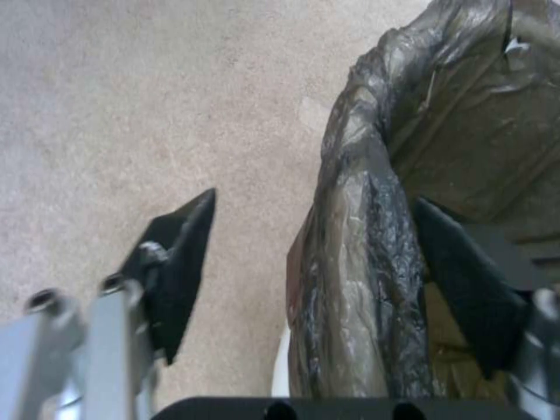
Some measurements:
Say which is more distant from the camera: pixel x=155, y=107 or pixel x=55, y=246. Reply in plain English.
Pixel x=155, y=107 is more distant.
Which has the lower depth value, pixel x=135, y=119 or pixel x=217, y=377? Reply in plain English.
Pixel x=217, y=377 is nearer.
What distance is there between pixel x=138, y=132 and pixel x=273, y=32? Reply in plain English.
Roughly 0.272 meters in a straight line.
